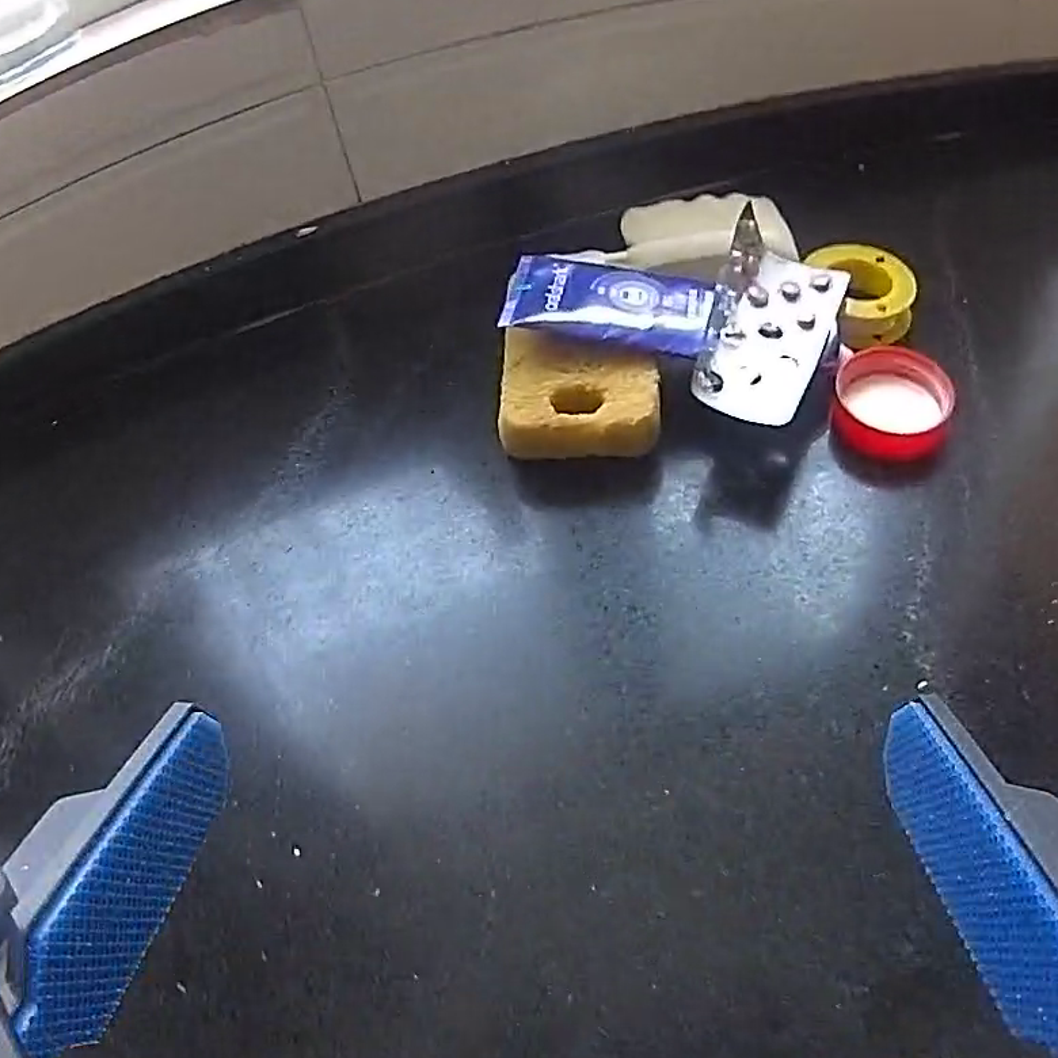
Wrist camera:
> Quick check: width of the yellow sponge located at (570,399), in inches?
2.5 inches
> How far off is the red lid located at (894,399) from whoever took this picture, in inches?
12.9 inches
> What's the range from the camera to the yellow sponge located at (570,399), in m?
0.335 meters
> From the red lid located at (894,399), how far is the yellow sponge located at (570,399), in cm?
13.8 centimeters
